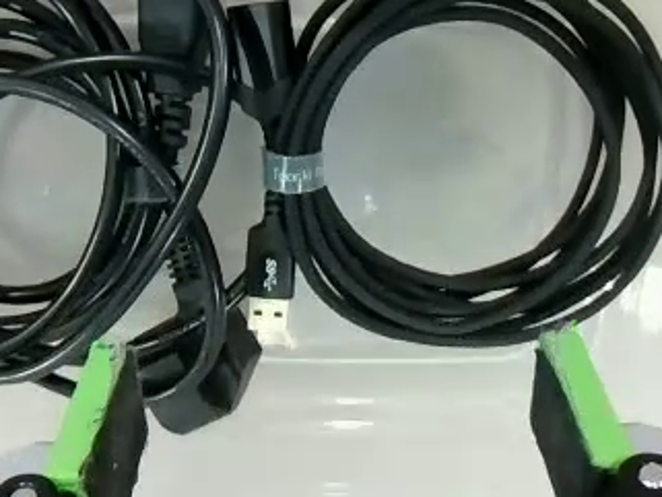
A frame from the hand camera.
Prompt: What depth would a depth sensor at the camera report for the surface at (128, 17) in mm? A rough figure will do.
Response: 218mm

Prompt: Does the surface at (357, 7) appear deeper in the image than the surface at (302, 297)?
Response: no

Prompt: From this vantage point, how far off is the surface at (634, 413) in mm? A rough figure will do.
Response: 293mm

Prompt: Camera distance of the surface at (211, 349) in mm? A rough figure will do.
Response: 222mm

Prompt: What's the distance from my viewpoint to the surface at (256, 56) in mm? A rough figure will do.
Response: 199mm

